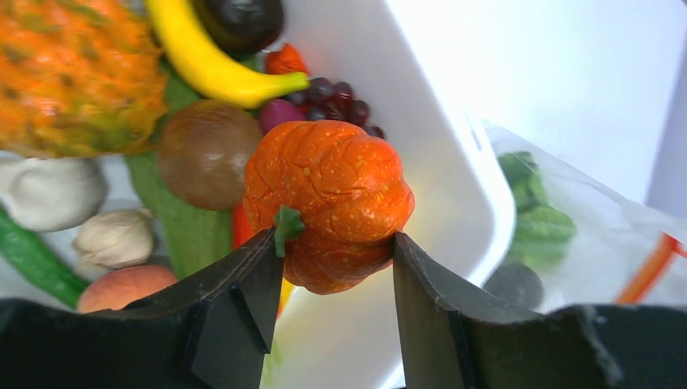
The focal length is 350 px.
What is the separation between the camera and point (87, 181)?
0.25 metres

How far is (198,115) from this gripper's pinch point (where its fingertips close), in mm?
141

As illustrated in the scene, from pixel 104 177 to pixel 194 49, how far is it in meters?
0.12

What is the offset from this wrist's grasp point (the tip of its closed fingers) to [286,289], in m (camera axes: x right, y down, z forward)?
(-0.050, 0.064, 0.163)

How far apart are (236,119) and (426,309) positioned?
7.95 inches

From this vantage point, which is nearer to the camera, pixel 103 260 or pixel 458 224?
pixel 103 260

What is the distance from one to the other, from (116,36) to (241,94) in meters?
0.08

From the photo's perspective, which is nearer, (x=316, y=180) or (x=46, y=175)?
(x=316, y=180)

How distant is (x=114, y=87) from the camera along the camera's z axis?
18.9 centimetres

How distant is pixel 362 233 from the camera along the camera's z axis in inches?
5.23

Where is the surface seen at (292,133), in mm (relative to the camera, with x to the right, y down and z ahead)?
(-24, -27, 148)

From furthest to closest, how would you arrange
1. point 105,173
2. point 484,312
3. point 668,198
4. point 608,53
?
point 668,198 > point 608,53 > point 105,173 > point 484,312

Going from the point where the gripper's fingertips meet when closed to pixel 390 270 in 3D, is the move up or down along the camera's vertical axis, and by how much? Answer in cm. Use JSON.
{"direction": "down", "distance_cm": 4.9}

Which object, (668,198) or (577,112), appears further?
(668,198)

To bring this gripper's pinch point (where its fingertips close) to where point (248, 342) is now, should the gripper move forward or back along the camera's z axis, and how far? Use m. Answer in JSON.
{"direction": "back", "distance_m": 0.055}

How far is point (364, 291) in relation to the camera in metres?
0.32

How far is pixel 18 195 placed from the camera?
0.22m

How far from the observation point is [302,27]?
0.27 m

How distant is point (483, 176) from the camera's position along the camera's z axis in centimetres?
26.0

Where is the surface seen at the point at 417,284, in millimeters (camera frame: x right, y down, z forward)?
(17, 22, 89)

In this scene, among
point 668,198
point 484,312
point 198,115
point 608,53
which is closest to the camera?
point 484,312

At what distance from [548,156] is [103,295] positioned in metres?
0.57

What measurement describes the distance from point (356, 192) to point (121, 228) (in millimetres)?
199

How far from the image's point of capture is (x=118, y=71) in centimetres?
19.0

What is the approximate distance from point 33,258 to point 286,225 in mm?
211

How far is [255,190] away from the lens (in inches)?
5.95

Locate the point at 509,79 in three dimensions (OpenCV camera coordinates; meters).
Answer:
(0.216, -0.160, 0.467)
